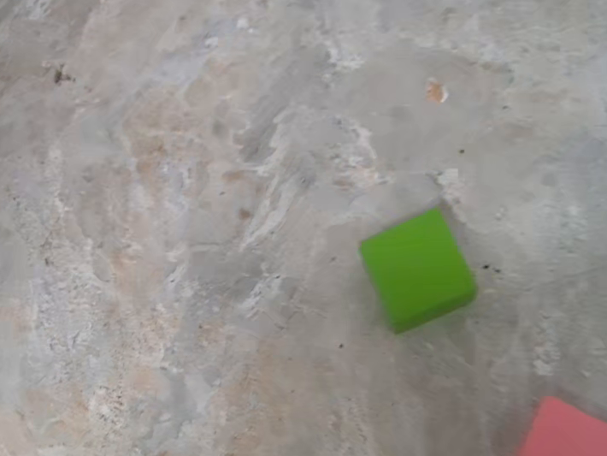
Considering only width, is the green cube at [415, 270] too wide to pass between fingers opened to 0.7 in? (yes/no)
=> Yes
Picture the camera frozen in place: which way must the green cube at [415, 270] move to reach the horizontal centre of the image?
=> Left
